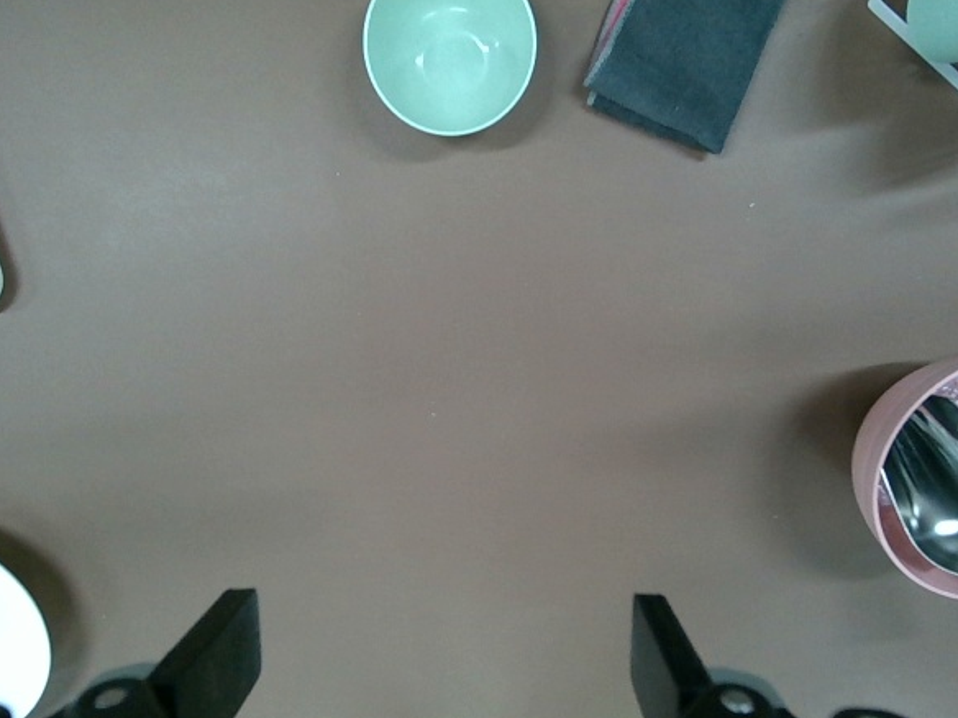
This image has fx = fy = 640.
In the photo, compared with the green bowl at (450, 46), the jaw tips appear lower.
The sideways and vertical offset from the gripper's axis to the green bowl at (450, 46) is 0.7 inches to the left and 10.7 inches up.
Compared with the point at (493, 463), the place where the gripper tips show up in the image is lower.
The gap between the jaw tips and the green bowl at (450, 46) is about 17.3 inches.
